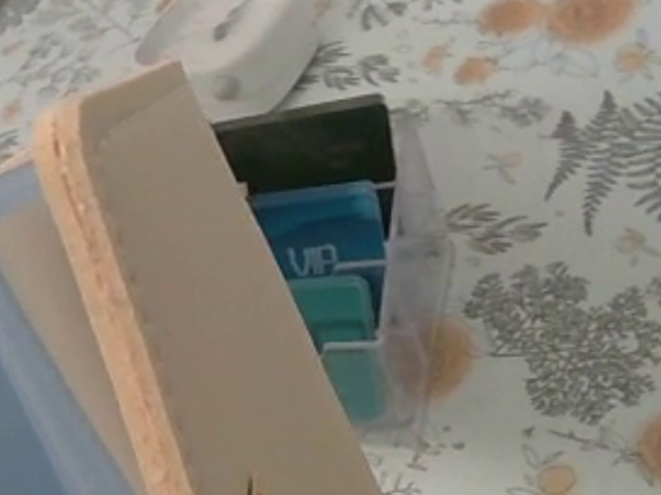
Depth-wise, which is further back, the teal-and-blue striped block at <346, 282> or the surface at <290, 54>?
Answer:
surface at <290, 54>
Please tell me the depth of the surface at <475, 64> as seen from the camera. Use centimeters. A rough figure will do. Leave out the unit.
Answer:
49
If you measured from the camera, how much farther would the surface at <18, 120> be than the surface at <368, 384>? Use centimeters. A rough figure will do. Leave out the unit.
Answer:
28
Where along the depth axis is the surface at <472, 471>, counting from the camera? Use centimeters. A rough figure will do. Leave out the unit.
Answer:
36
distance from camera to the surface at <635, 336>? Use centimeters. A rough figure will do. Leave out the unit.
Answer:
36
